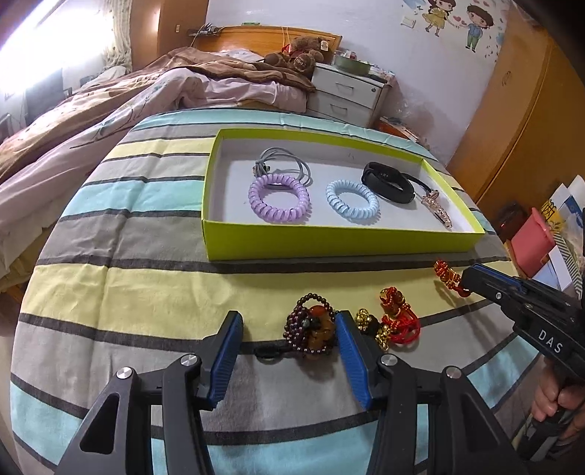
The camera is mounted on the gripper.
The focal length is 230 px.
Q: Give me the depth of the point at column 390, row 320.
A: approximately 13.0 cm
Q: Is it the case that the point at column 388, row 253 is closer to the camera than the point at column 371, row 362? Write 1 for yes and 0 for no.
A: 0
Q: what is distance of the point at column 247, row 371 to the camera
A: approximately 10.3 cm
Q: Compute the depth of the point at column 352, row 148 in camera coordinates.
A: approximately 26.3 cm
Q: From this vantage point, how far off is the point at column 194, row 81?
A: approximately 57.9 cm
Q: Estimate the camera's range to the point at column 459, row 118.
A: approximately 111.5 cm
